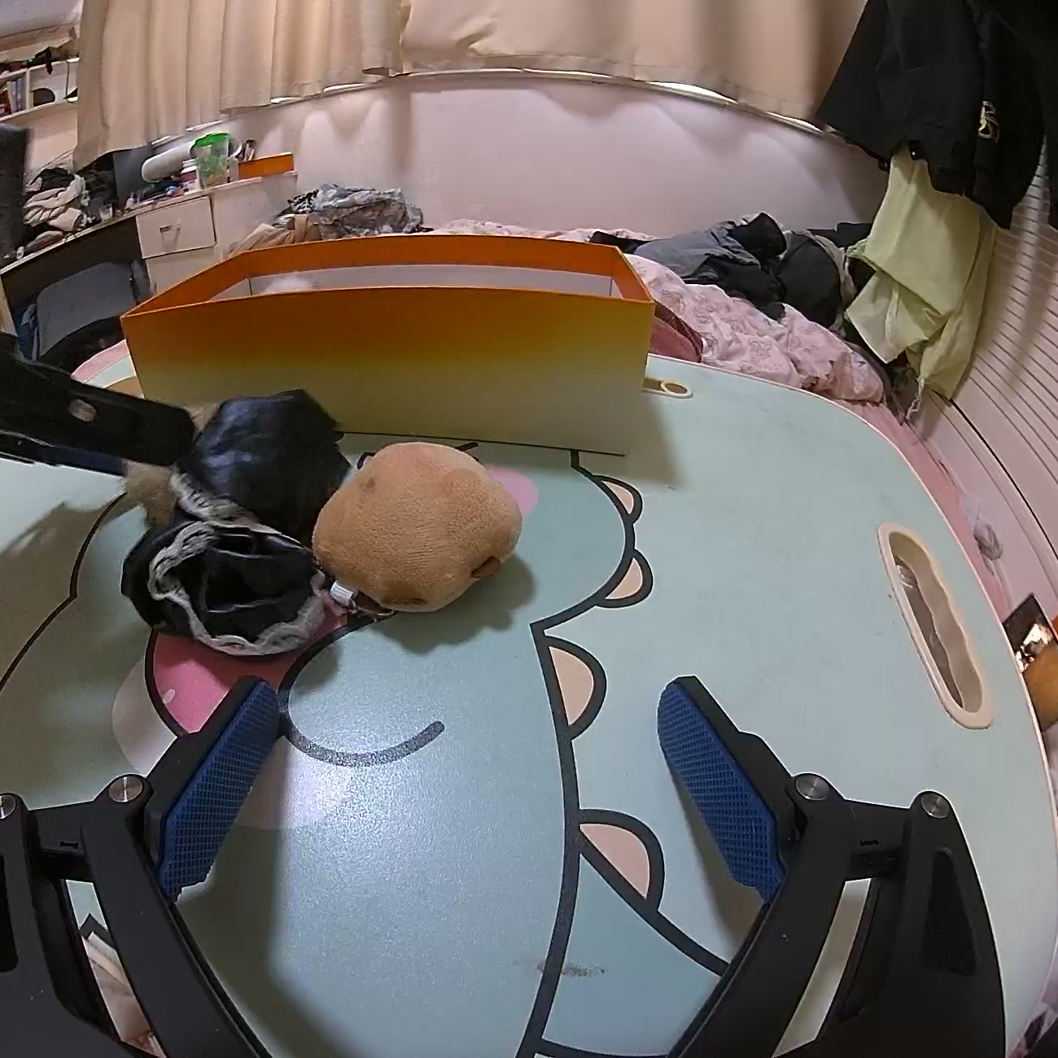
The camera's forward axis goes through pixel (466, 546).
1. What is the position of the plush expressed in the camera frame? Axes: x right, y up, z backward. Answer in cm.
(-1.1, 0.4, -12.6)
